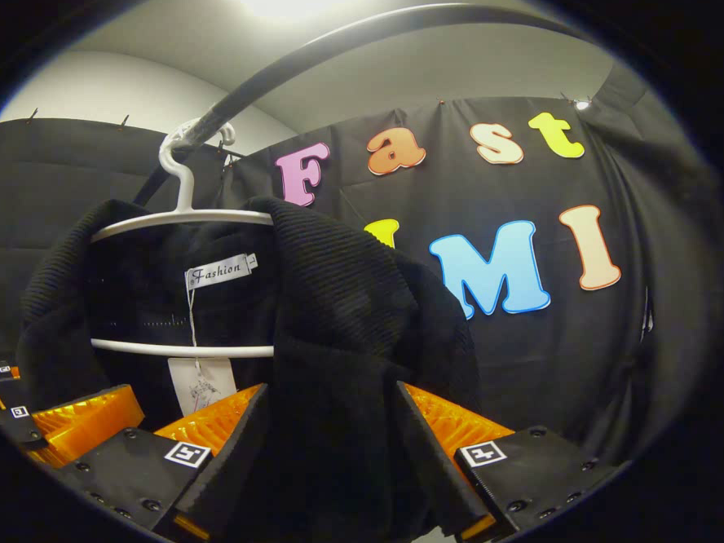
**Question:** From point (x=257, y=268), how far is point (x=253, y=348)?
(a) 1.3 in
(b) 2.3 in
**Answer:** b

**Question:** Point (x=261, y=124) to point (x=315, y=228), how far?
(a) 99.0 in
(b) 64.5 in
**Answer:** a

**Question:** what is distance of point (x=315, y=228) to the camera
(a) 6.2 in
(b) 10.3 in
**Answer:** a

**Question:** Please compute the straight-line distance between point (x=297, y=214) and point (x=334, y=249).
(a) 0.7 in
(b) 1.4 in
**Answer:** b

**Question:** Tell me the distance from the viewpoint to point (x=253, y=348).
(a) 2.0 in
(b) 2.8 in
(c) 5.6 in
(d) 4.0 in
**Answer:** c

